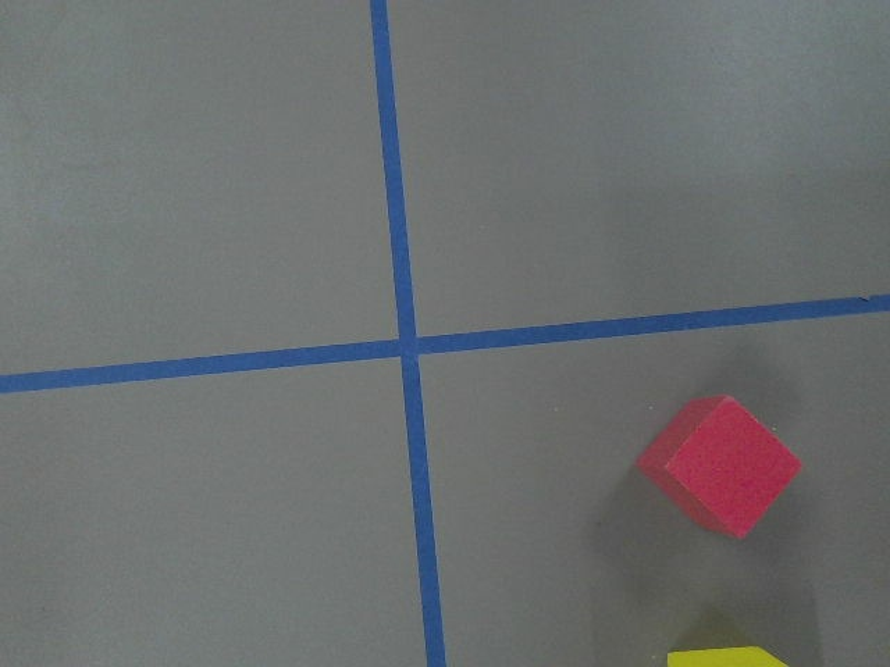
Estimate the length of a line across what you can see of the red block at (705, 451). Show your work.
Real size ≈ 6.1 cm
Edges: (672, 422), (766, 506)
Size in the image = √((766 - 672)² + (506 - 422)²) = 126 px
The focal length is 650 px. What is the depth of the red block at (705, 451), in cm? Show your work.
Distance from the camera = focal length × real size / size in the image = 650 × 6.1 / 126 = 31.5 cm
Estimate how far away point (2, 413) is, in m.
0.362
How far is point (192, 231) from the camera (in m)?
0.376
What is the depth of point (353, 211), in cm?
37.9
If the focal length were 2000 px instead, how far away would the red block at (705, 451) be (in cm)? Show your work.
Distance from the camera = focal length × real size / size in the image = 2000 × 6.1 / 126 = 96.8 cm
